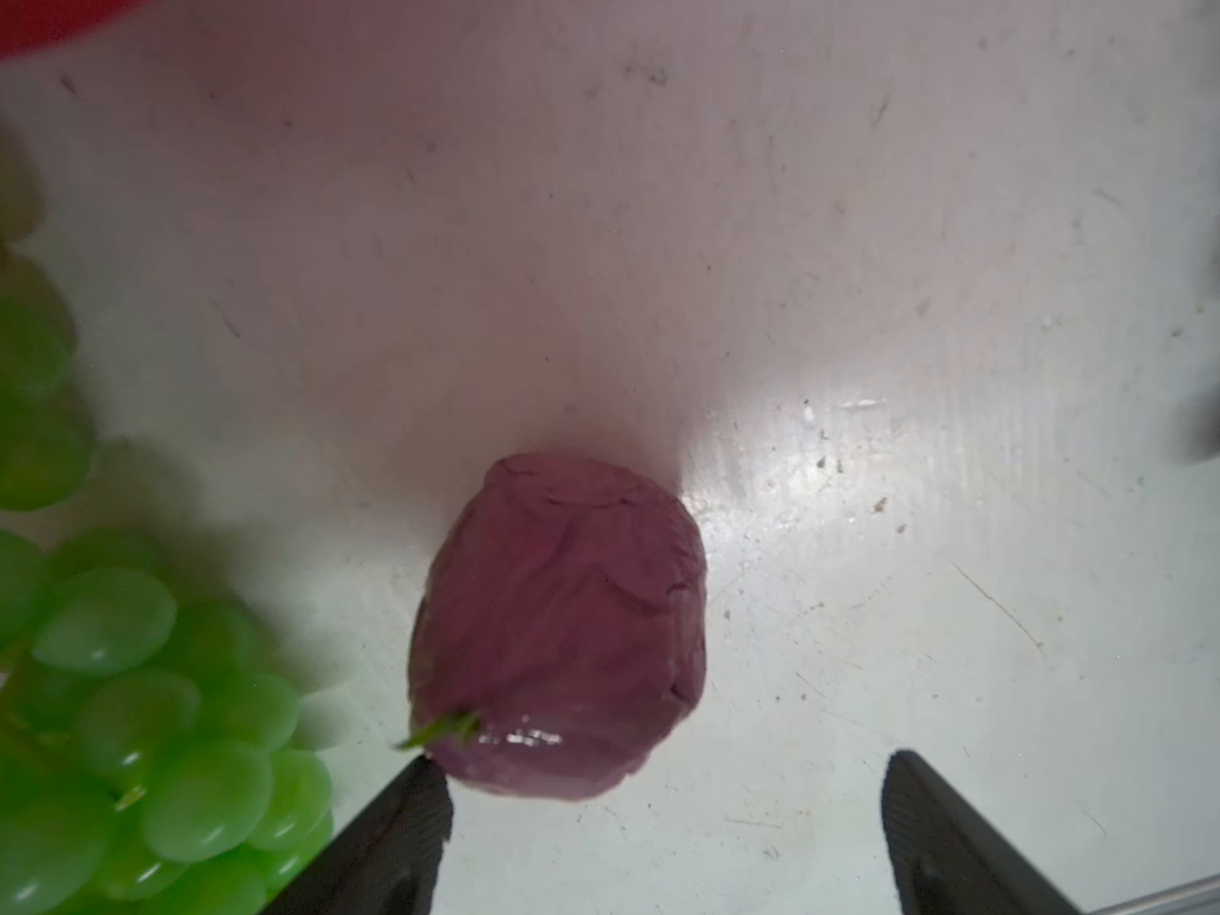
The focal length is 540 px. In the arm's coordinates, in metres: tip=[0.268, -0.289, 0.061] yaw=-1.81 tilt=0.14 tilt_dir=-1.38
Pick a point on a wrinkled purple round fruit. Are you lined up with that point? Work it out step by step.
Wrinkled purple round fruit: at (555, 670)
Going straight down, the gripper lands at: (637, 610)
Error right in the picture ~ -0.016 m
Error up in the picture ~ 0.024 m (measured in the arm's xy plane; from this camera angle, the point appears below the landing spot)
Picture right, in the arm's axes = (cos(yaw), sin(yaw)) = (cos(-1.81), sin(-1.81)) = (-0.237, -0.972)
Picture up, in the arm's axes = (-sin(yaw), cos(yaw)) = (0.972, -0.237)
Move = error right * picture right + error up * picture up = -0.016 * (-0.237, -0.972) + 0.024 * (0.972, -0.237) = (0.027, 0.010) m
New position = tip + move = (0.268, -0.289) + (0.027, 0.010) = (0.295, -0.279) m
Distance to move = sqrt(0.027**2 + 0.010**2) = 0.029 m
Lined up (within 0.02 m)? 0.029 >= 0.02, so no
